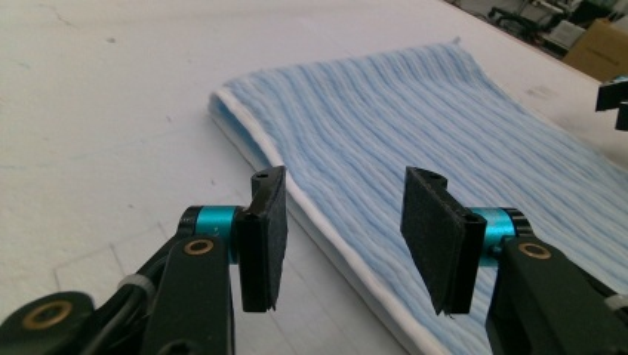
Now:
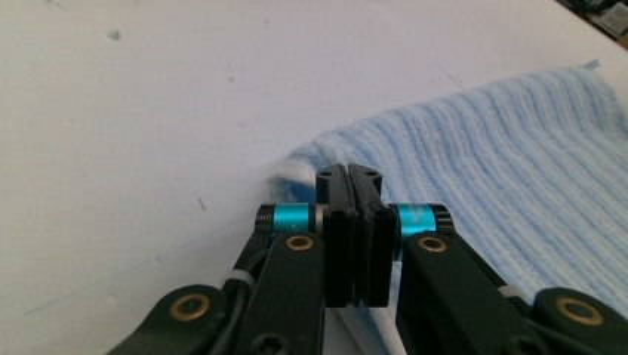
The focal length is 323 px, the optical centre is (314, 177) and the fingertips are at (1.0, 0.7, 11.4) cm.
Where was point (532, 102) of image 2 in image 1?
[406, 63]
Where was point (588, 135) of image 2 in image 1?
[454, 84]
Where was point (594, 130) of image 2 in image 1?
[459, 82]
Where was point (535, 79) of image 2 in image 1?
[410, 50]
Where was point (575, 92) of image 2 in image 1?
[441, 57]
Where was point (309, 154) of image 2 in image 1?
[235, 87]
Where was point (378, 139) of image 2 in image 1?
[282, 81]
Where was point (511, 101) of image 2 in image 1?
[388, 62]
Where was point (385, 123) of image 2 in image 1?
[289, 71]
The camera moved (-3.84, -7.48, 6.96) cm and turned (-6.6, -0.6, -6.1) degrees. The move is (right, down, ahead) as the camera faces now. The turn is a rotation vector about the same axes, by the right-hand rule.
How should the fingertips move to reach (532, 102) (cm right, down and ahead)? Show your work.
Same point in image 1: (406, 63)
Lens distortion: small
Without the rotation = (406, 63) rotated by (6.6, 0.6, 6.1) degrees = (428, 30)
Parallax in x = 428 - 532 = -104 px
Pixels from centre = 428 - 314 = 114 px
Depth = (focal length * move right - pixels from centre * move ahead) / parallax = (323 * (-3.84) - 114 * 6.96) / (-104) = (-1240.32 - 793.44) / (-104) = -2033.76 / (-104) = 19.6 cm
Right of the camera: about 13.4 cm
Down from the camera: about -4.6 cm
From the fingertips = (right, down, depth) - fingertips = (13.4, -4.6, 19.6) - (1.0, 0.7, 11.4) = (12.4, -5.3, 8.2) cm
Would closing now pinch that exact spot? no
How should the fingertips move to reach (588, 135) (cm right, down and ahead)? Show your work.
Same point in image 1: (454, 84)
Lens distortion: small
Without the rotation = (454, 84) rotated by (6.6, 0.6, 6.1) degrees = (475, 58)
Parallax in x = 475 - 588 = -113 px
Pixels from centre = 475 - 314 = 161 px
Depth = (focal length * move right - pixels from centre * move ahead) / parallax = (323 * (-3.84) - 161 * 6.96) / (-113) = (-1240.32 - 1120.56) / (-113) = -2360.88 / (-113) = 20.9 cm
Right of the camera: about 18.0 cm
Down from the camera: about -2.8 cm
From the fingertips = (right, down, depth) - fingertips = (18.0, -2.8, 20.9) - (1.0, 0.7, 11.4) = (17.0, -3.5, 9.5) cm
Would closing now pinch that exact spot? no
